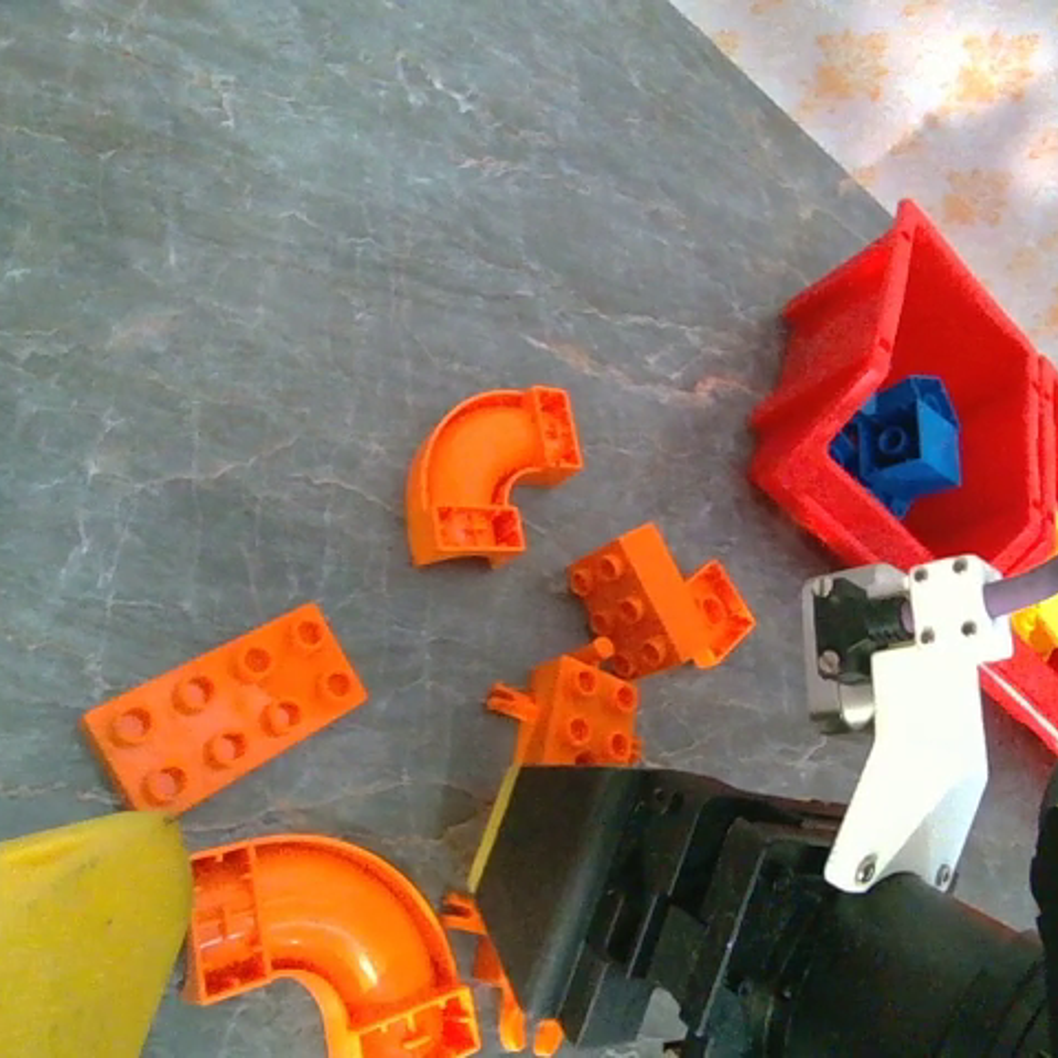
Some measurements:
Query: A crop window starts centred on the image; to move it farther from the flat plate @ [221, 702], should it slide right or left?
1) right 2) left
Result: 1
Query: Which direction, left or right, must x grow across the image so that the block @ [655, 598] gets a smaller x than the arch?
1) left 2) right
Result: 1
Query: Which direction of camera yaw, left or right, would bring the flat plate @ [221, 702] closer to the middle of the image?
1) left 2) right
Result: 1
